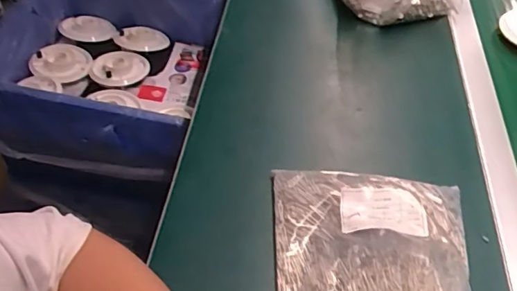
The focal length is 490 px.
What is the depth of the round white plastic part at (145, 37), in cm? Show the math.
Opposite edges: (112, 38), (170, 42)
Actual size ≈ 13.1 cm
Size in the image = √((170 − 112)² + (42 − 38)²) = 58 px
Distance from the camera = focal length × actual size / size in the image = 490 × 13.1 / 58 = 110.7 cm
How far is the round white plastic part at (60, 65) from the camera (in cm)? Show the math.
Opposite edges: (31, 56), (88, 73)
Actual size ≈ 12.8 cm
Size in the image = √((88 − 31)² + (73 − 56)²) = 59 px
Distance from the camera = focal length × actual size / size in the image = 490 × 12.8 / 59 = 106.3 cm
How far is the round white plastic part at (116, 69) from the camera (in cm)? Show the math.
Opposite edges: (89, 70), (150, 70)
Actual size ≈ 13.1 cm
Size in the image = 150 − 89 = 61 px
Distance from the camera = focal length × actual size / size in the image = 490 × 13.1 / 61 = 105.2 cm
